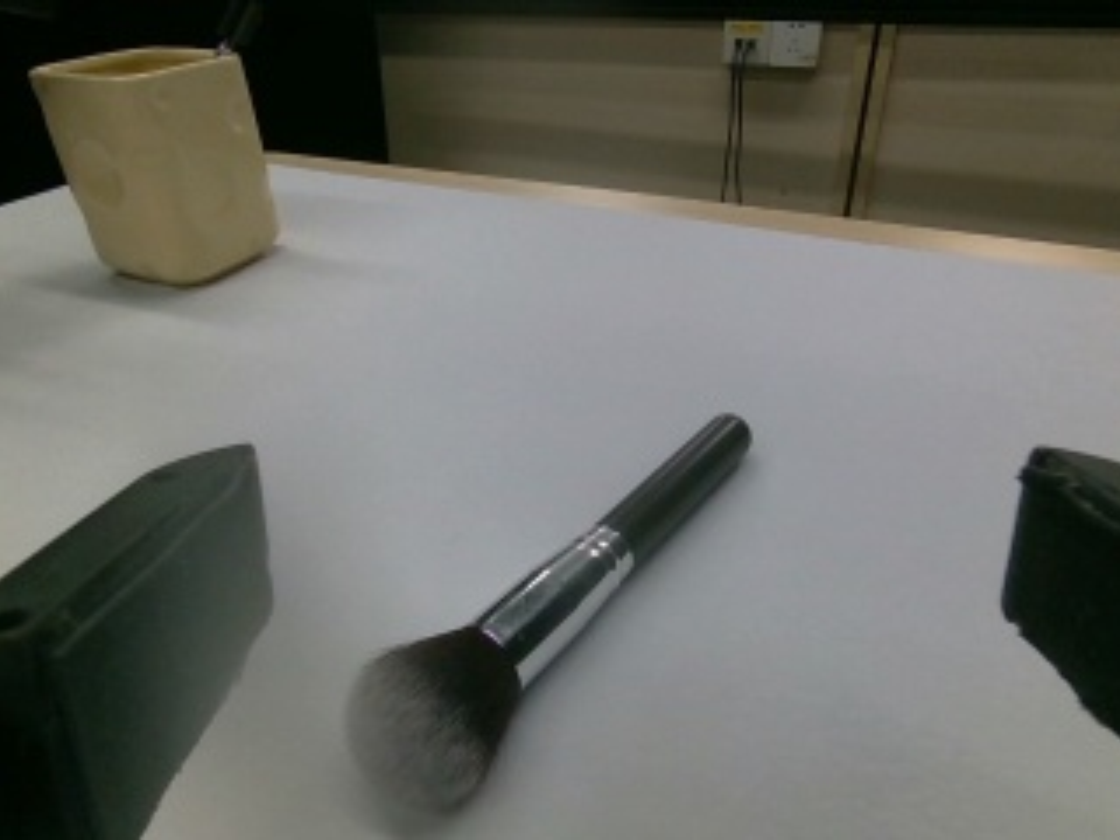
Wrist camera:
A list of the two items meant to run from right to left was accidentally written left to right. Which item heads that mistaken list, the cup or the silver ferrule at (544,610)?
the cup
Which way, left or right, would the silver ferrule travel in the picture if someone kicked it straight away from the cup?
right
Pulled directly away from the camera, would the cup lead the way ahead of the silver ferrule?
yes
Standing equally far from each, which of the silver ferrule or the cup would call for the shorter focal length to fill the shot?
the cup
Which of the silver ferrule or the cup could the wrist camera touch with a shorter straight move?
the silver ferrule
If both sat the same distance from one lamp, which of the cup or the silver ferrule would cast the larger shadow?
the cup
